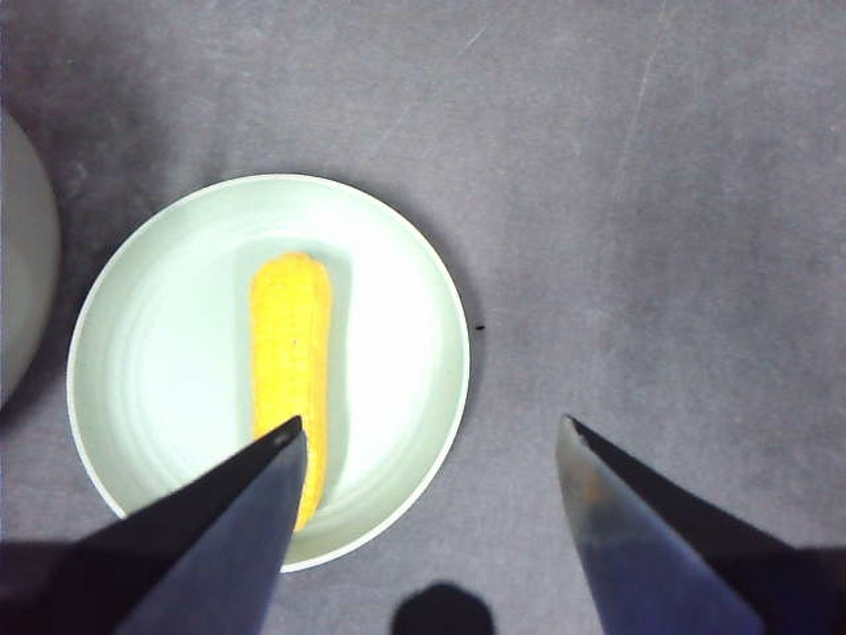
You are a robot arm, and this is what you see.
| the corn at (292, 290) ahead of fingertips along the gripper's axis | 16.5 cm |
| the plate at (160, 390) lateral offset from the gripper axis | 14.6 cm left |
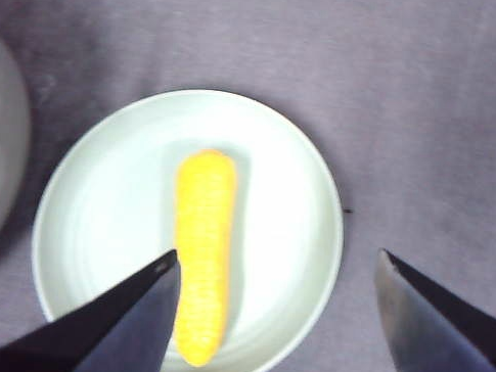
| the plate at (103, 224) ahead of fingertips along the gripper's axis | 17.7 cm |
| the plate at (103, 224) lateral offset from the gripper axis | 12.4 cm left |
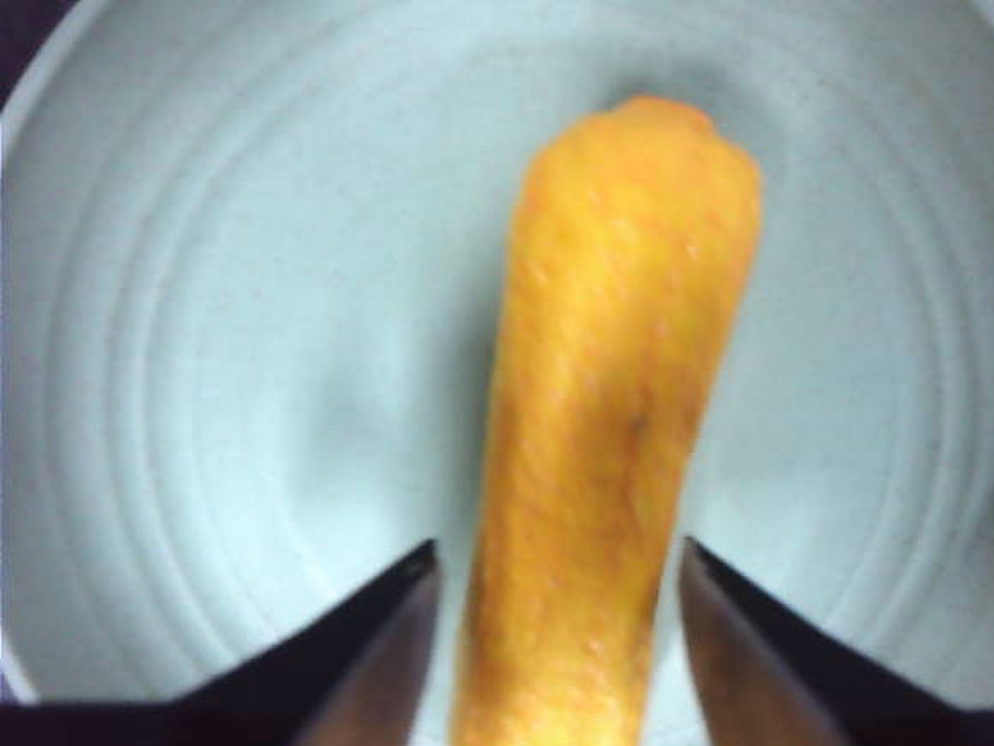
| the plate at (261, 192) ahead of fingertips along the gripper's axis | 3.4 cm |
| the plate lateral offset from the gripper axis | 5.6 cm left |
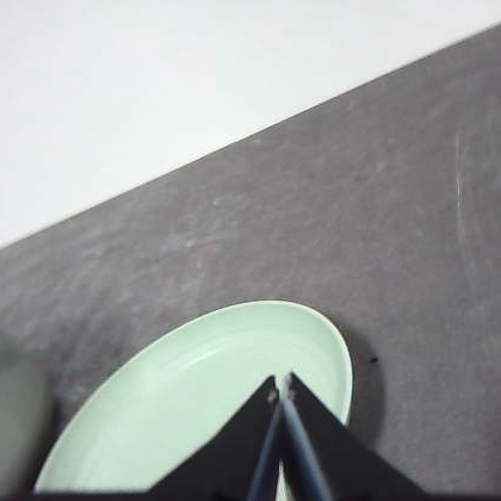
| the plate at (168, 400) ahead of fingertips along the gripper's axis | 19.4 cm |
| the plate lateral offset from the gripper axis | 7.6 cm left |
